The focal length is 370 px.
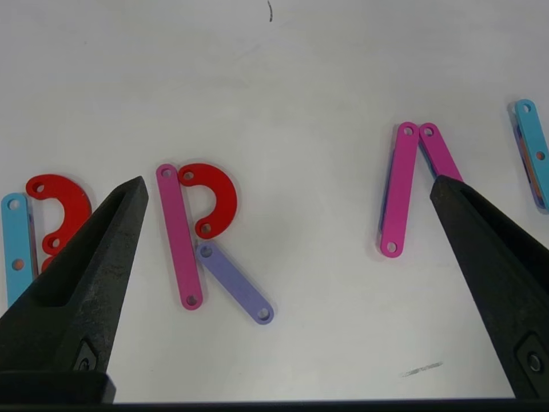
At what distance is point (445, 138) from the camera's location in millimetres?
375

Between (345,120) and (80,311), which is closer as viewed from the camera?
(80,311)

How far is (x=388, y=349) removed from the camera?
0.318 meters

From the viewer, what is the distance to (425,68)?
394 mm

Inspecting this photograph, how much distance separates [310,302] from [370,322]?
0.178ft

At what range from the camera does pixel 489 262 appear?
0.313 ft

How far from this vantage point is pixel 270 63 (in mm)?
377

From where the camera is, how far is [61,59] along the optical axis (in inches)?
14.06

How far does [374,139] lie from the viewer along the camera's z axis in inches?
14.41

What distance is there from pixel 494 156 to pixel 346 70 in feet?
0.567

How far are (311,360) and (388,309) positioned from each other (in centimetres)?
8.0

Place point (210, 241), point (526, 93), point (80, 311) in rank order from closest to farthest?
1. point (80, 311)
2. point (210, 241)
3. point (526, 93)

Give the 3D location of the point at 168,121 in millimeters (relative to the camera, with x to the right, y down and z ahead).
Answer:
(-101, -81, 349)

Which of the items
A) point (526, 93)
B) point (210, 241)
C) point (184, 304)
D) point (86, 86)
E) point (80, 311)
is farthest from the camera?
point (526, 93)

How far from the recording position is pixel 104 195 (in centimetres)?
32.3

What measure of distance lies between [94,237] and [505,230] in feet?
0.348

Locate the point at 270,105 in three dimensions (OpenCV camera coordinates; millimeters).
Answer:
(-5, -99, 363)

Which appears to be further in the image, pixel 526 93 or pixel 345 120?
pixel 526 93

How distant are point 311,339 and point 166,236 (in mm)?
153

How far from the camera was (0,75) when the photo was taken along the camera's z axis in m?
0.347

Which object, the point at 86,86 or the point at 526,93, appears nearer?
the point at 86,86

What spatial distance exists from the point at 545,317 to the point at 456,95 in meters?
0.368

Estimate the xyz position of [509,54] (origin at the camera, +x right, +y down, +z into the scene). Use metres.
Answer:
(0.258, -0.167, 0.409)
